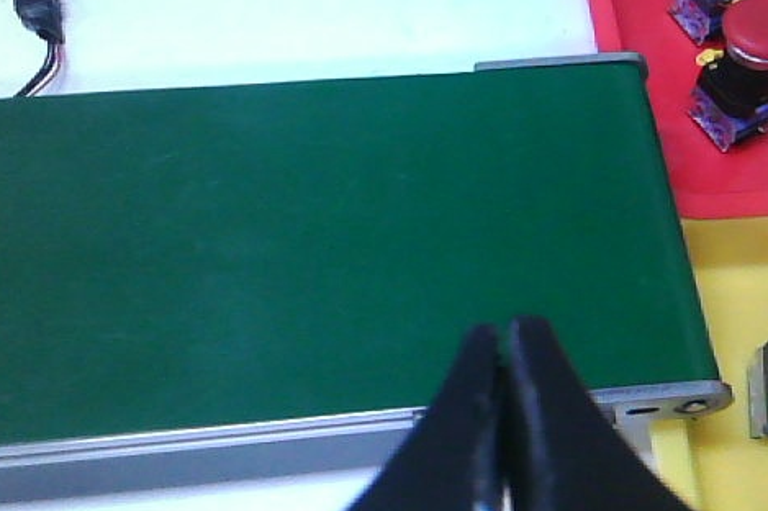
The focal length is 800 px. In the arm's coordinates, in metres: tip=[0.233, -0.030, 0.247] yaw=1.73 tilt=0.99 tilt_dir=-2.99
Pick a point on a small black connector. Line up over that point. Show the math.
Small black connector: pixel (38, 7)
Spot straight below the gripper: below the picture
Offset right in the picture ≈ -0.258 m
Offset up in the picture ≈ 0.296 m
Picture right, in the arm's axes = (cos(yaw), sin(yaw)) = (cos(1.73), sin(1.73)) = (-0.159, 0.987)
Picture up, in the arm's axes = (-sin(yaw), cos(yaw)) = (-0.987, -0.159)
Move = offset right × picture right + offset up × picture up = -0.258 × (-0.159, 0.987) + 0.296 × (-0.987, -0.159) = (-0.251, -0.302) m
Target = tip + move = (0.233, -0.030) + (-0.251, -0.302) = (-0.018, -0.332) m
Length of the move = √((-0.251)² + (-0.302)²) = 0.393 m
Lined up before the move (within 0.02 m)? 0.393 ≥ 0.02, so no
